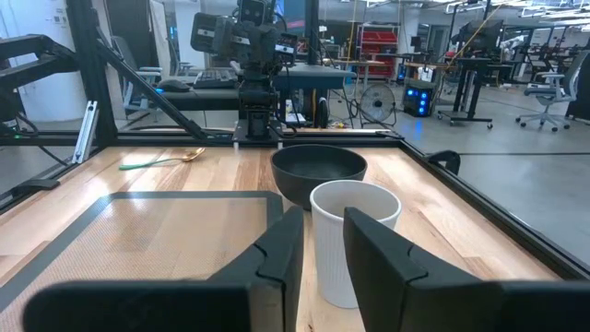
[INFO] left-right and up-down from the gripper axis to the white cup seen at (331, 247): 2.1 centimeters to the right / 10.6 centimeters down
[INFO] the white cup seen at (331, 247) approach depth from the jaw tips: 12.8 centimeters
